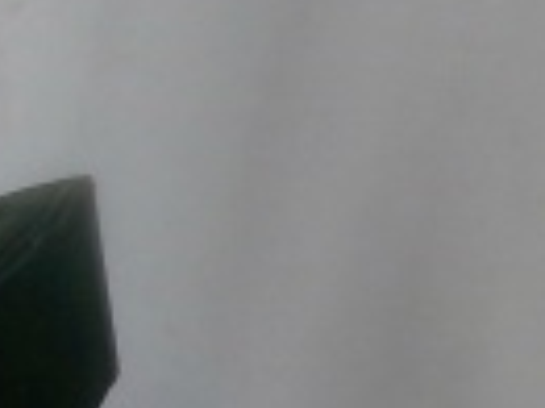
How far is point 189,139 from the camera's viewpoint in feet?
0.920

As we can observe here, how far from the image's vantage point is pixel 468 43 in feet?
0.848

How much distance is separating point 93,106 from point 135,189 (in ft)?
0.092

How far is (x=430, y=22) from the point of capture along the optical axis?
0.852 feet

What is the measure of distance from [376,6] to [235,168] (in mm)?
65

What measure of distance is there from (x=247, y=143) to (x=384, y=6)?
58 millimetres

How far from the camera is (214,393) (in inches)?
11.43

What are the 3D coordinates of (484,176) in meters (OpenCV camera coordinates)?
(0.063, -0.008, 0.263)

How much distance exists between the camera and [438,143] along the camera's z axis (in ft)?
0.867

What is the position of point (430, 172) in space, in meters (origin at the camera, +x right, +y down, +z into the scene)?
(0.048, -0.009, 0.266)

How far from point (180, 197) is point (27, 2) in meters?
0.074

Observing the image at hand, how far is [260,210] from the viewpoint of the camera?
27.9cm

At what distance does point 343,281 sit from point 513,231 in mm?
54

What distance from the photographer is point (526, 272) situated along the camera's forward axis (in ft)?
0.867

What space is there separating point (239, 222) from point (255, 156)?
0.069 feet

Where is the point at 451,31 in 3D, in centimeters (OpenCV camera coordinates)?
(5.3, -5.0, 25.9)

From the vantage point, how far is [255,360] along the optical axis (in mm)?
286

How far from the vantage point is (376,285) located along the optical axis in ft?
0.901
